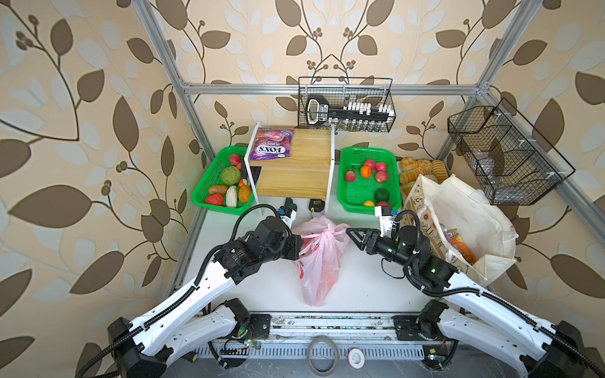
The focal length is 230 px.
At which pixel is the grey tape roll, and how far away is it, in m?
(327, 338), 0.745 m
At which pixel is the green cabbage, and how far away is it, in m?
(230, 175), 1.058 m
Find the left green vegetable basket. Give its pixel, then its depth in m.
(226, 187), 1.067 m
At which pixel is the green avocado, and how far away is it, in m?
(380, 195), 1.028 m
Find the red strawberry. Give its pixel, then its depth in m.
(213, 199), 0.997 m
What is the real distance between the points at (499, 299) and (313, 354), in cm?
52.7
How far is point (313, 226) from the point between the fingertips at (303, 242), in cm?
6.9
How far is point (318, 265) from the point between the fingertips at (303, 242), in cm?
8.7
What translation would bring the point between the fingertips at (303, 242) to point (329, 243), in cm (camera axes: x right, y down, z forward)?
8.0, -0.5, -3.8
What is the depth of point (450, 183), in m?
0.778
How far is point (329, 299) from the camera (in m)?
0.815
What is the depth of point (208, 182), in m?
1.060
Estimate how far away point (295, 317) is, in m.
0.780
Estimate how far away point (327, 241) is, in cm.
69.5
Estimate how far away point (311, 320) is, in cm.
76.9
